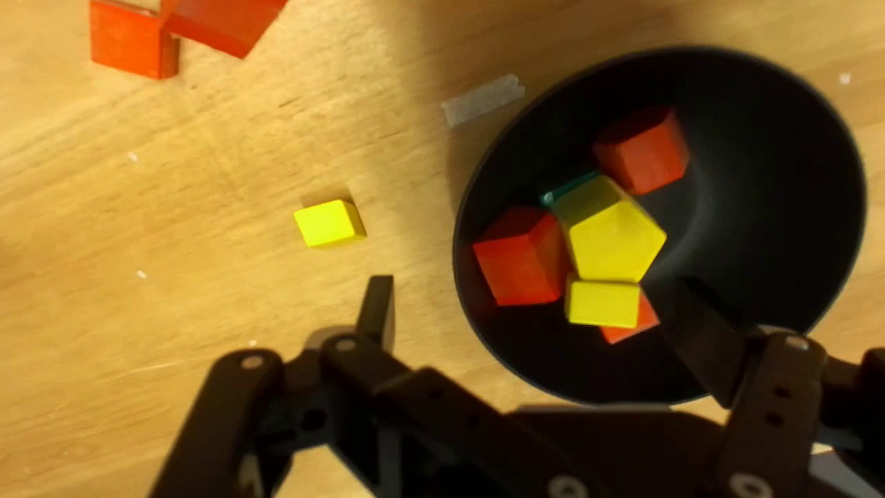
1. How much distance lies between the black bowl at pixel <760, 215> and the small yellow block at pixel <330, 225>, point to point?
217 mm
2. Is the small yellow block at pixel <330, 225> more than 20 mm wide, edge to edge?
Yes
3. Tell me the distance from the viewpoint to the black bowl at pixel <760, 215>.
251 mm
